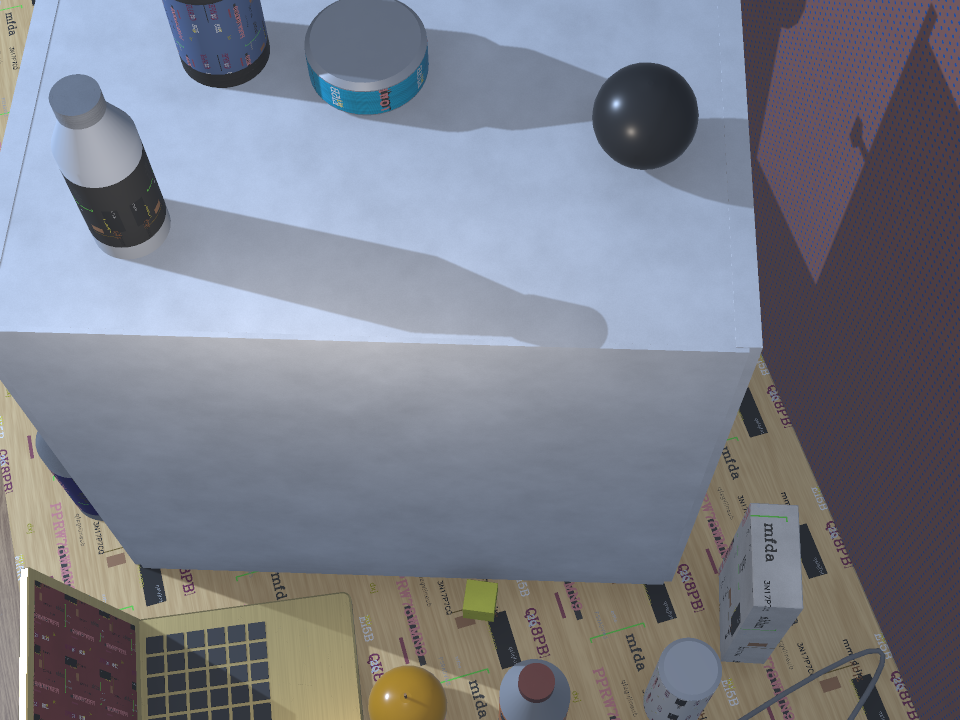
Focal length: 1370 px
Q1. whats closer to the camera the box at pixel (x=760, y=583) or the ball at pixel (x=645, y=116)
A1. ball

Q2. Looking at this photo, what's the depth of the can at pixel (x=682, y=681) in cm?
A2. 113.4

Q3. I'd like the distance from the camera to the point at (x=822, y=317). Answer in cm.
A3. 156.8

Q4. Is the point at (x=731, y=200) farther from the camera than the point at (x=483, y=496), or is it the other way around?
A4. point at (x=483, y=496)

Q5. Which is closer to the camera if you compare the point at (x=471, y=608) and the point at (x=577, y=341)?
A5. point at (x=577, y=341)

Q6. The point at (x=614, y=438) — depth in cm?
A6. 100.2

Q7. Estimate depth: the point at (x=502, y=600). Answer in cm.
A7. 130.4

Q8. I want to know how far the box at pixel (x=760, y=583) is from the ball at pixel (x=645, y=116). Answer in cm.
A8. 43.6

